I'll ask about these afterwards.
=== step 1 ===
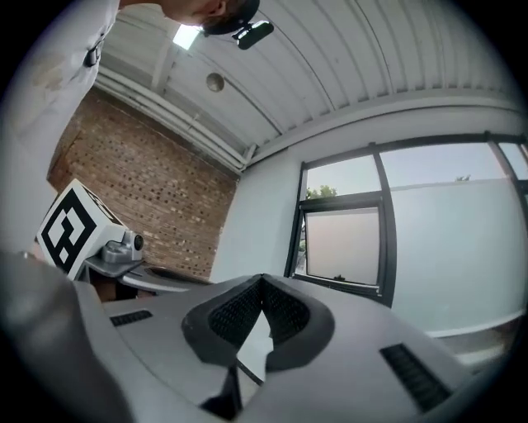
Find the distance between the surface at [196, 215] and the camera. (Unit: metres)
1.68
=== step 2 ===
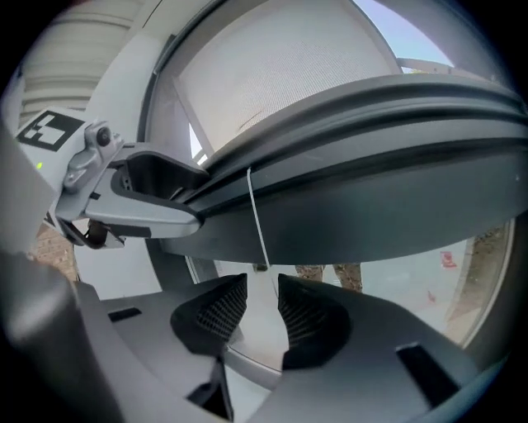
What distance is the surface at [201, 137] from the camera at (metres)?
0.50
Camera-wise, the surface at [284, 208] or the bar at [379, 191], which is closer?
bar at [379, 191]
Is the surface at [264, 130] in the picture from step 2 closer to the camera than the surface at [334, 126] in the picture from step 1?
yep
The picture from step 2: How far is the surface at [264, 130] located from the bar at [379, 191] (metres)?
0.09
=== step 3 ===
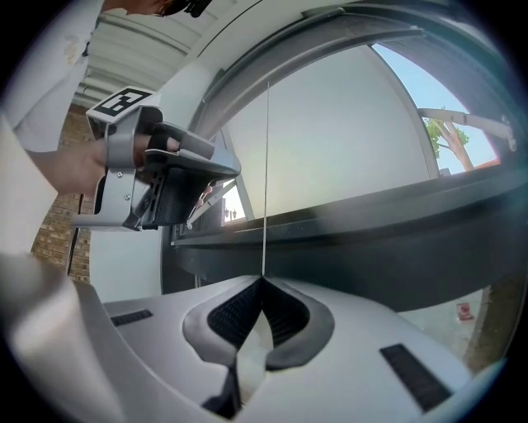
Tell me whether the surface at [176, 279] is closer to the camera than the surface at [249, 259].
nope
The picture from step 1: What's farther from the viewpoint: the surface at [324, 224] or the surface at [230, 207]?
surface at [230, 207]
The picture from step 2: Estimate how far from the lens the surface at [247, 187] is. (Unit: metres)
0.10
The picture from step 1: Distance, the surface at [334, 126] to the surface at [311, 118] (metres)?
0.31
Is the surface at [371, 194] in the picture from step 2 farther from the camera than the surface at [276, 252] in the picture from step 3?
nope
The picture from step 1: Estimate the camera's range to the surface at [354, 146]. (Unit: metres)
1.19
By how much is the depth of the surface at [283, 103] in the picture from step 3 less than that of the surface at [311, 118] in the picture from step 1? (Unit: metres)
0.83
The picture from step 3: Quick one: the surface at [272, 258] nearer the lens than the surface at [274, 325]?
nope
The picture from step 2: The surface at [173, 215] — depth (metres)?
0.09
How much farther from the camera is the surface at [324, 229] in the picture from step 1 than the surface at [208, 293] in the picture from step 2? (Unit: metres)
1.25
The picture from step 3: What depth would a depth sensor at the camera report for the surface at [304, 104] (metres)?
0.40
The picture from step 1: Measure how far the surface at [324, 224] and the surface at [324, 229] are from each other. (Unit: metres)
0.06
